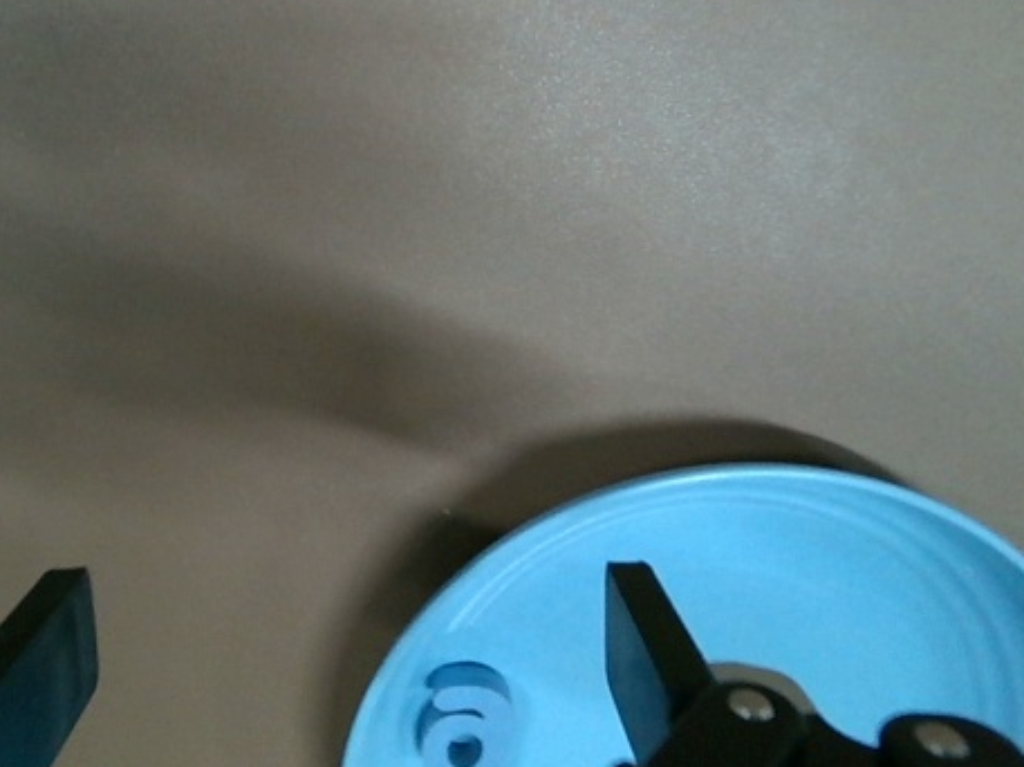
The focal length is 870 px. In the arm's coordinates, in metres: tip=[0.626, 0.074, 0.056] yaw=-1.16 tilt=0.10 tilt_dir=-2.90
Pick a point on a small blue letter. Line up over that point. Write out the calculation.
Small blue letter: pixel (462, 716)
Where the gripper would land: (367, 442)
Error right in the picture ≈ 0.024 m
Error up in the picture ≈ -0.074 m
Picture right, in the arm's axes = (cos(yaw), sin(yaw)) = (cos(-1.16), sin(-1.16)) = (0.399, -0.917)
Picture up, in the arm's axes = (-sin(yaw), cos(yaw)) = (0.917, 0.399)
Move = error right × picture right + error up × picture up = 0.024 × (0.399, -0.917) + (-0.074) × (0.917, 0.399) = (-0.058, -0.052) m
New position = tip + move = (0.626, 0.074) + (-0.058, -0.052) = (0.568, 0.022) m
Length of the move = √((-0.058)² + (-0.052)²) = 0.078 m
Lined up to begin with (within 0.02 m)? 0.078 ≥ 0.02, so no
